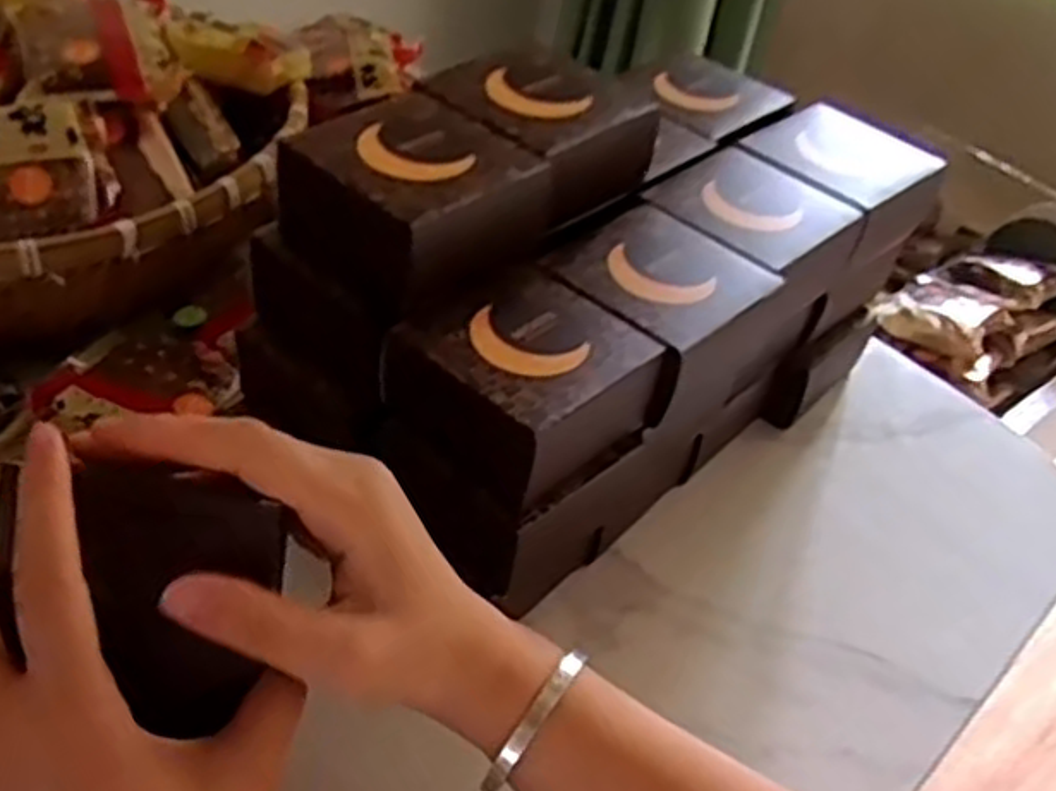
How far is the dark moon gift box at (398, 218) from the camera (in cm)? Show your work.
Opposite edges: (278, 205), (552, 205)
Physical span ~ 12.1 cm
Span in pixels = 552 - 278 = 274 px
Focal length ~ 1020 px
Depth = focal length * physical span / span in pixels = 1020 * 12.1 / 274 = 45.0 cm
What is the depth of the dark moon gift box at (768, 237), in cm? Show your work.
Opposite edges: (646, 192), (825, 312)
Physical span ~ 11.5 cm
Span in pixels = sqrt((825 - 646)**2 + (312 - 192)**2) = 216 px
Depth = focal length * physical span / span in pixels = 1020 * 11.5 / 216 = 54.3 cm
